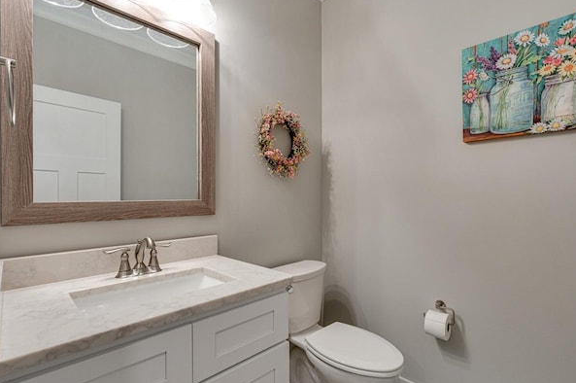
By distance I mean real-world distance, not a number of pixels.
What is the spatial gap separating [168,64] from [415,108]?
1323 millimetres

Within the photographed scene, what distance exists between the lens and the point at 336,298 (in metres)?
2.10

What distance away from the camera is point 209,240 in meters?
1.52

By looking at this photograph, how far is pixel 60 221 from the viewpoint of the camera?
112cm

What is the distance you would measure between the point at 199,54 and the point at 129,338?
1298mm

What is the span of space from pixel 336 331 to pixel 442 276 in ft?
2.12

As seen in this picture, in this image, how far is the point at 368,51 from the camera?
192cm

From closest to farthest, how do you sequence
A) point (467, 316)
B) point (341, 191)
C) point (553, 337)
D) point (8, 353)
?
point (8, 353) → point (553, 337) → point (467, 316) → point (341, 191)

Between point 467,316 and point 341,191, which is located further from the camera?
point 341,191

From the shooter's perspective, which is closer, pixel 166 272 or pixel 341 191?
pixel 166 272

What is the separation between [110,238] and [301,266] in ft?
3.33

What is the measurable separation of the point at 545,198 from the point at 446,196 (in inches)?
16.1

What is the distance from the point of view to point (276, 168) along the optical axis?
6.00ft

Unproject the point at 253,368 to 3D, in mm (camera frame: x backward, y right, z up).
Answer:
(-1013, -118, -602)

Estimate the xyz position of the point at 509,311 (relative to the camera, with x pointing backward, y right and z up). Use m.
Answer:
(-1.39, 1.04, -0.56)

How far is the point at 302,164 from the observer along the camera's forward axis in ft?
6.77

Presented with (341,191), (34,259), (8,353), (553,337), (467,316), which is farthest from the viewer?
(341,191)

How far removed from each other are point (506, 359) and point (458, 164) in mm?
954

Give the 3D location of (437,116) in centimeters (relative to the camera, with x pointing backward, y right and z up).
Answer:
(-162, 81, 41)

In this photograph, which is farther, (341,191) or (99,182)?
(341,191)

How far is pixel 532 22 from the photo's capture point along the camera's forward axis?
1.33 m

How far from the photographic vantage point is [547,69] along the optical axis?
4.19ft

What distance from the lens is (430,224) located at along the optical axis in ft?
5.42
